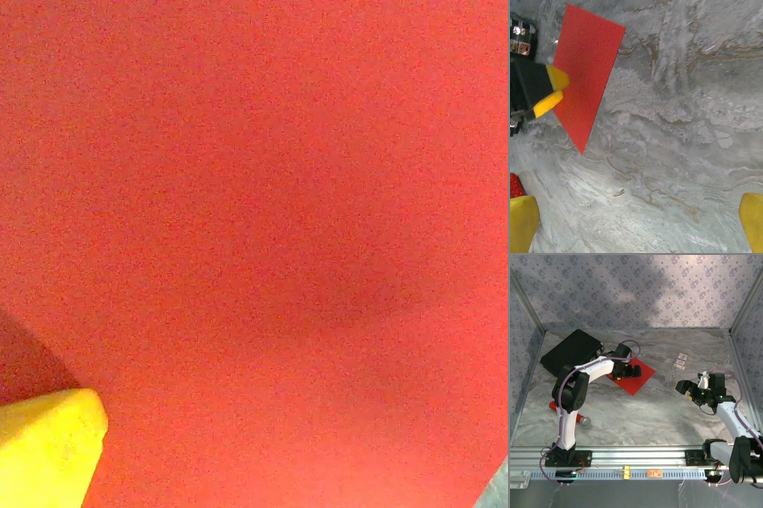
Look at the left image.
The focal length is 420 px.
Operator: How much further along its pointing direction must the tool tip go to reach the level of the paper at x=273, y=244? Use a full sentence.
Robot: The paper at x=273, y=244 lies ahead of the gripper tips, along the gripper axis, by 2.5 cm.
